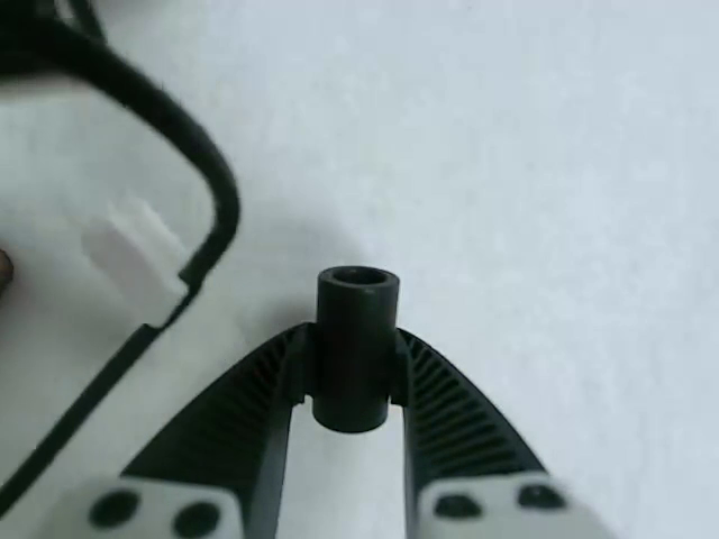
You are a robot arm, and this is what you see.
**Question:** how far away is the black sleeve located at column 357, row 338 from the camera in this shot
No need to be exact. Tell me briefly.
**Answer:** About 123 millimeters from the camera.

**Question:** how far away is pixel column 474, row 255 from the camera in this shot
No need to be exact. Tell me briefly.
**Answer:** About 145 millimeters from the camera.

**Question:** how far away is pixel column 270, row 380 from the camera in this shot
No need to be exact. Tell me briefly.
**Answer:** About 109 millimeters from the camera.

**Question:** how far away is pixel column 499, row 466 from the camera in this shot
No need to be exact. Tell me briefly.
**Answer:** About 84 millimeters from the camera.

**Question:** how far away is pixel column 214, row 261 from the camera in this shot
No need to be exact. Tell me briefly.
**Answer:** About 145 millimeters from the camera.

